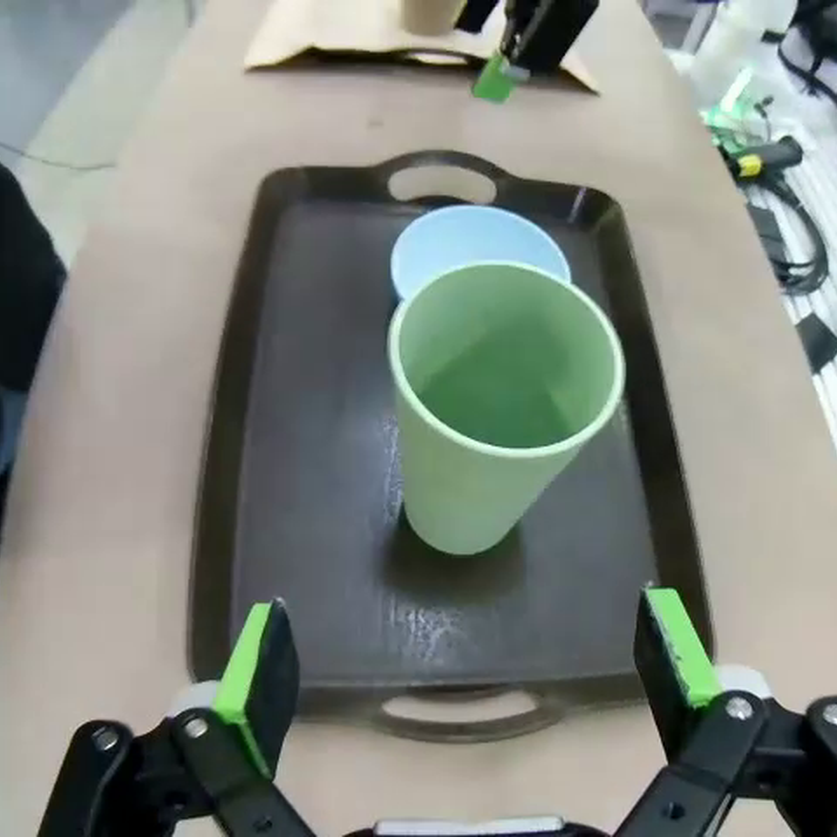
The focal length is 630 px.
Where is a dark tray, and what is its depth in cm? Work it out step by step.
Position in the image: (300, 501)
Edges: (206, 444), (675, 444)
Size in the image = 675 - 206 = 469 px
True size ≈ 28.6 cm
Depth = focal length * true size / size in the image = 630 * 28.6 / 469 = 38.4 cm
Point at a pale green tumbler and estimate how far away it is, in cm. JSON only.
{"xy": [506, 358], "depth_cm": 29.6}
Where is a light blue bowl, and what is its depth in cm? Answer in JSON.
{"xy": [447, 239], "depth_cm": 40.1}
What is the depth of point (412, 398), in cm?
21.2
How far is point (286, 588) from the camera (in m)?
0.330
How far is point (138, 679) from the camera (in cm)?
29.1
